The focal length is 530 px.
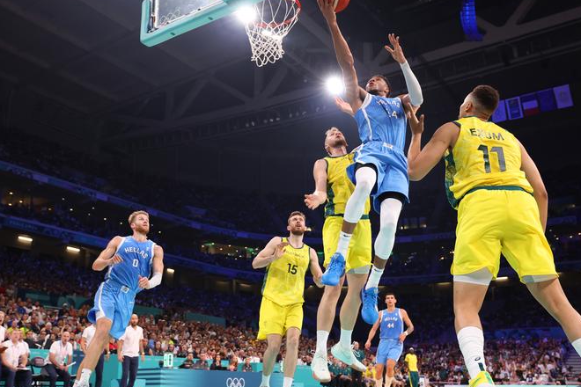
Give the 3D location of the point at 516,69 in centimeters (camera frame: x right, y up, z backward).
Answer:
(1234, 680, -2906)

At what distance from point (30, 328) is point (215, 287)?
2745cm

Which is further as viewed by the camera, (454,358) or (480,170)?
(454,358)

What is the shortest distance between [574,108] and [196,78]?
904 inches

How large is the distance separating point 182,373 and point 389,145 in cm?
1189

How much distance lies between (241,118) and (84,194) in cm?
1023

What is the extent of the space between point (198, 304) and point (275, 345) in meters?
29.3

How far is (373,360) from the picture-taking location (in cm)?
2924

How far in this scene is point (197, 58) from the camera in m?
27.0

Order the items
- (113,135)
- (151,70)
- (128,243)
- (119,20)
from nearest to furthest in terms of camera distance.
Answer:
(128,243)
(119,20)
(151,70)
(113,135)

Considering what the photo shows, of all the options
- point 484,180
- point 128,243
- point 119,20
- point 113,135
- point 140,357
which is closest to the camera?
point 484,180

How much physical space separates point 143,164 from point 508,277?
28211 mm

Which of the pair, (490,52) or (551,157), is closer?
(490,52)

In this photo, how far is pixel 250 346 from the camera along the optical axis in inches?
964

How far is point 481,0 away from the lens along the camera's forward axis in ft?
62.3

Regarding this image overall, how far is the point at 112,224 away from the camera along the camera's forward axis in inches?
1425

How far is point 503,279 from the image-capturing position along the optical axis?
39517mm

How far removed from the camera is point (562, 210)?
1428 inches

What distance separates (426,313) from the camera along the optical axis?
38.8m

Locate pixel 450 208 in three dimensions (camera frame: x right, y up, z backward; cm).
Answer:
(1193, -115, -3962)

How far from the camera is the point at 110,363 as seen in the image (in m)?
14.0

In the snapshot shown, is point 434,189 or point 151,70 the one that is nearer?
point 151,70

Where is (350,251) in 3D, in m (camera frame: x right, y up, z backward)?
(0.66, -0.64, -5.77)
